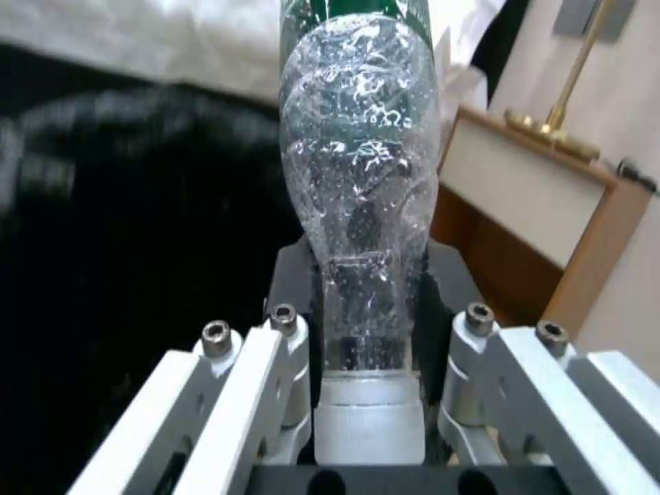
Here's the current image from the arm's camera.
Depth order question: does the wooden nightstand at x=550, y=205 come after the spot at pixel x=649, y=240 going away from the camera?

No.

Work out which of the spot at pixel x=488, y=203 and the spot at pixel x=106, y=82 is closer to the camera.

spot at pixel x=106, y=82

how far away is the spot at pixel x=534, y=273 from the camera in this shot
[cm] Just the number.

105.8

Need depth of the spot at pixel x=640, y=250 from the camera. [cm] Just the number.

86.9

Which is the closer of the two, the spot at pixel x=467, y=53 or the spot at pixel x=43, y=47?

spot at pixel x=43, y=47

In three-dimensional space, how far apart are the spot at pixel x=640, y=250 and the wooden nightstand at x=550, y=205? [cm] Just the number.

35.3

